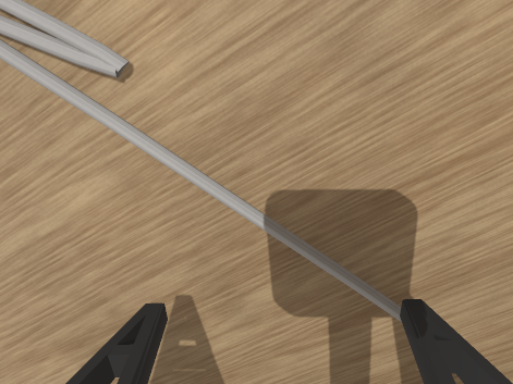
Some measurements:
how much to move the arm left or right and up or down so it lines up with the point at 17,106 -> left: 7.1 centimetres, up: 5.3 centimetres
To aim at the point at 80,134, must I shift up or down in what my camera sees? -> up
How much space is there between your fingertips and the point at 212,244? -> ~3.1 centimetres
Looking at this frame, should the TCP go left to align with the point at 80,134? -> yes
